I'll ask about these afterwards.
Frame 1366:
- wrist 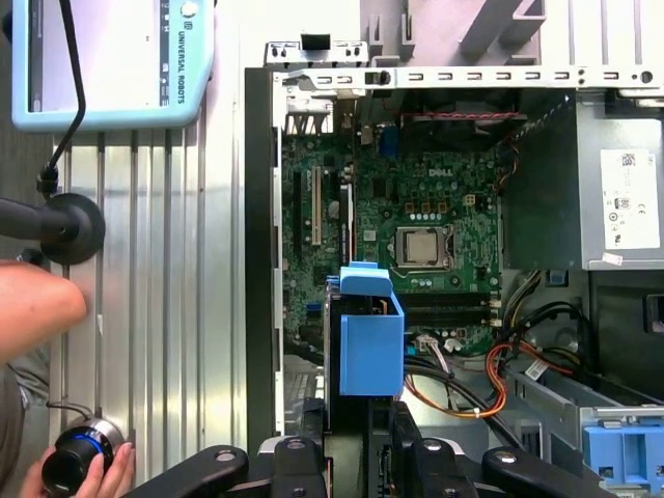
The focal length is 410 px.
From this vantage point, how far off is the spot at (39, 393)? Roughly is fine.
0.65 m
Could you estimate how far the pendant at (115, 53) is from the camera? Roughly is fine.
0.45 m
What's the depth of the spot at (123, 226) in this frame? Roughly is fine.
0.47 m
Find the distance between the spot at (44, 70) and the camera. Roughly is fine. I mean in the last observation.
0.45 m
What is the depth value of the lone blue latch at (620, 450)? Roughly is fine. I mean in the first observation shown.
0.30 m
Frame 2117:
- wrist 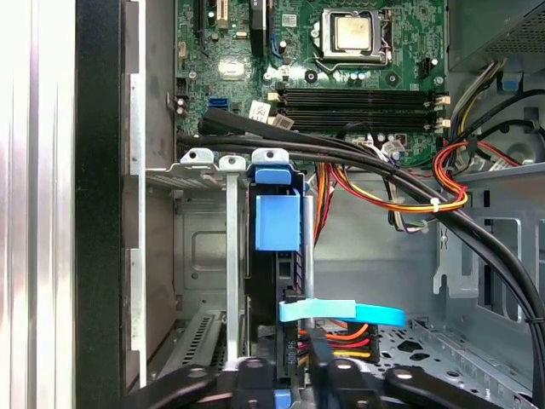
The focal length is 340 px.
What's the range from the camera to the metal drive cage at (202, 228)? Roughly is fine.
0.31 m
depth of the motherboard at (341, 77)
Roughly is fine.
0.30 m
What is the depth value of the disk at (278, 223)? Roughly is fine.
0.16 m
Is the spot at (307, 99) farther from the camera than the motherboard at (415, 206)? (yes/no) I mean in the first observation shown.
no
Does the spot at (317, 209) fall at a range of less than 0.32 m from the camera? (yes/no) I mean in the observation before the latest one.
no
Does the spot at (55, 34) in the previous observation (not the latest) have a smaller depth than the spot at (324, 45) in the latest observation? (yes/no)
no
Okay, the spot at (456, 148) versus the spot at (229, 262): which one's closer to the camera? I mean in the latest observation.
the spot at (229, 262)
